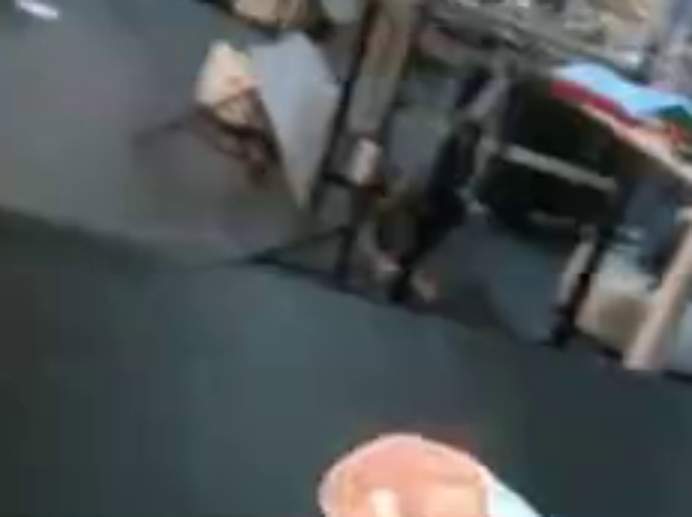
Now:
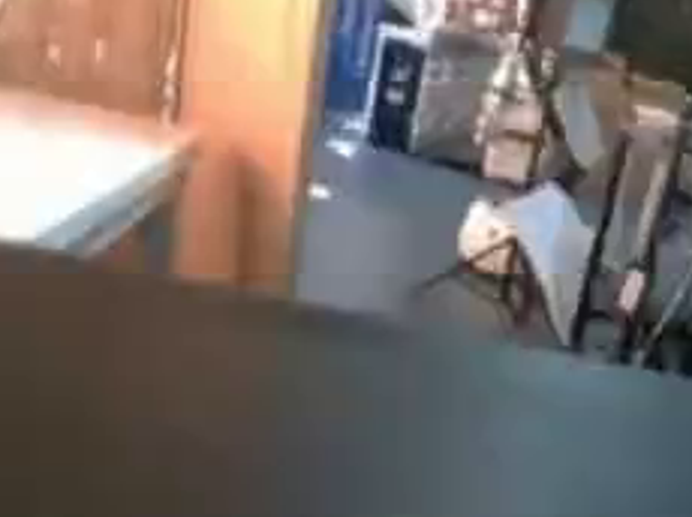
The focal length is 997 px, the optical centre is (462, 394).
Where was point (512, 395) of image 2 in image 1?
[139, 305]
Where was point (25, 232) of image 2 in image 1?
out of view
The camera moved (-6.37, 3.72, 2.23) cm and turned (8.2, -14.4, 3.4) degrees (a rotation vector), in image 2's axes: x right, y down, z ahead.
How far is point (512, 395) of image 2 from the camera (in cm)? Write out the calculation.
In image 1: (139, 305)
Lens distortion: small
With the camera's turn undone = (139, 305) rotated by (-8.2, 14.4, -3.4) degrees = (400, 461)
Parallax in x = 400 - 512 = -112 px
Pixels from centre = 400 - 462 = -62 px
Depth = (focal length · move right - pixels from centre · move ahead) / parallax = (997 · (-6.37) - (-62) · 2.23) / (-112) = (-6350.89 - (-138.26)) / (-112) = -6212.63 / (-112) = 55.5 cm
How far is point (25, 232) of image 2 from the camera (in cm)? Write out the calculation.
In image 1: out of view, so can't triangulate
Depth by eye ≈ 63.4 cm
